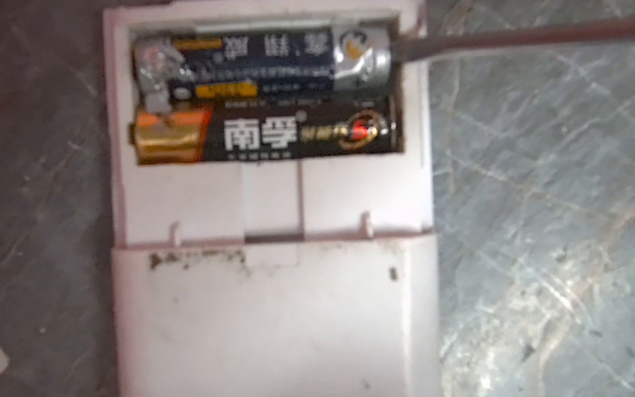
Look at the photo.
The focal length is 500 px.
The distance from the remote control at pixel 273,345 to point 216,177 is 0.03 m.
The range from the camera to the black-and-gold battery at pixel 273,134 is 0.08 m.
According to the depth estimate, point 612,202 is 0.10 m from the camera.
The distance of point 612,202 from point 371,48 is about 0.06 m.
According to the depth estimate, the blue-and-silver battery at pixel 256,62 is 0.08 m from the camera.
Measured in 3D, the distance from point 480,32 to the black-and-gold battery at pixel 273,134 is 0.05 m.
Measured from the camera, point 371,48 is 0.08 m away.
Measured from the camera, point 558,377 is 0.10 m away.
